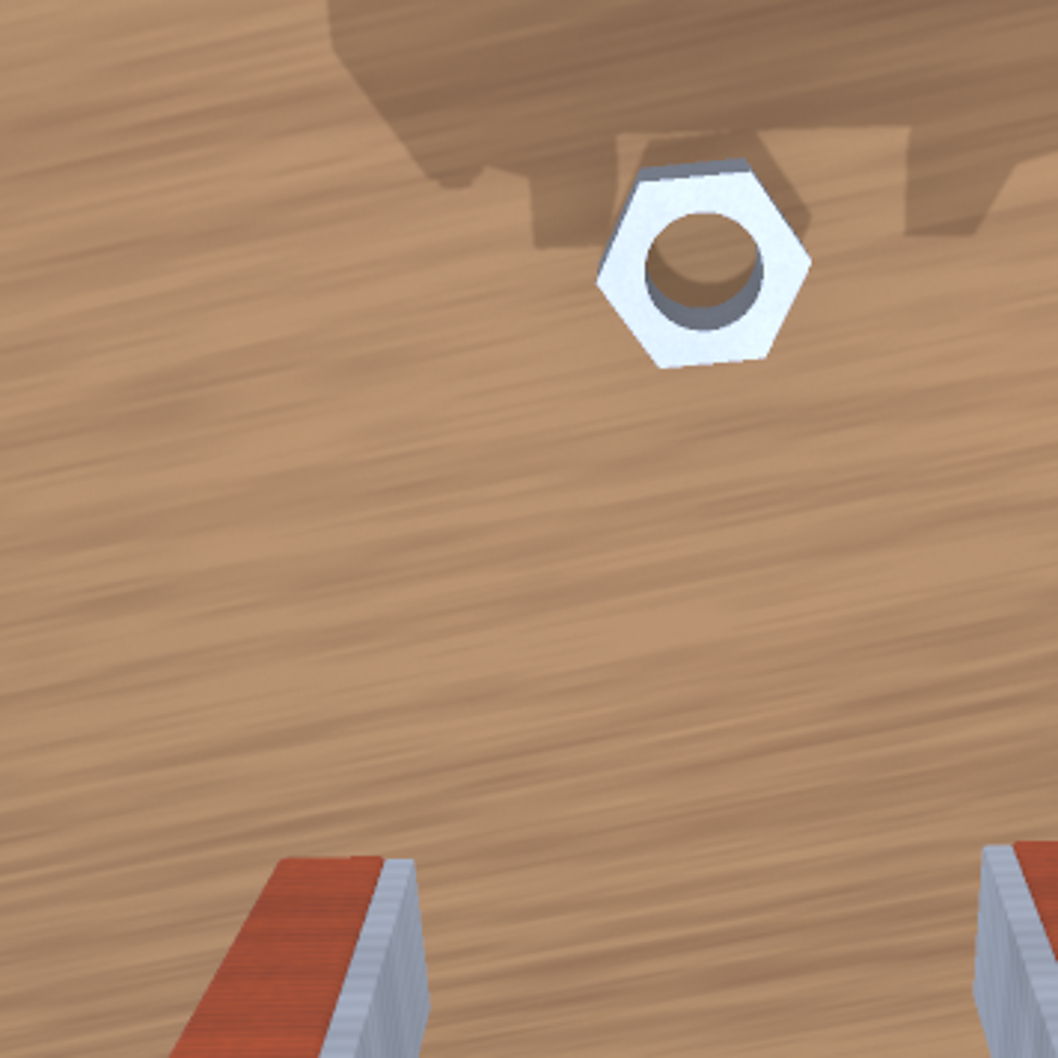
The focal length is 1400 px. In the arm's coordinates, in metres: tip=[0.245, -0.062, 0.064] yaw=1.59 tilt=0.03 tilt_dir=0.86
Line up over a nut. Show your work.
Nut: at (720, 322)
Where the gripper would land: (671, 418)
Error right in the picture ~ 0.007 m
Error up in the picture ~ 0.017 m
Picture right, in the arm's axes = (cos(yaw), sin(yaw)) = (cos(1.59), sin(1.59)) = (-0.019, 1.000)
Picture up, in the arm's axes = (-sin(yaw), cos(yaw)) = (-1.000, -0.019)
Move = error right * picture right + error up * picture up = 0.007 * (-0.019, 1.000) + 0.017 * (-1.000, -0.019) = (-0.017, 0.007) m
New position = tip + move = (0.245, -0.062) + (-0.017, 0.007) = (0.228, -0.055) m
Distance to move = sqrt((-0.017)**2 + 0.007**2) = 0.018 m
Lined up before moving (within 0.02 m)? 0.018 < 0.02, so yes
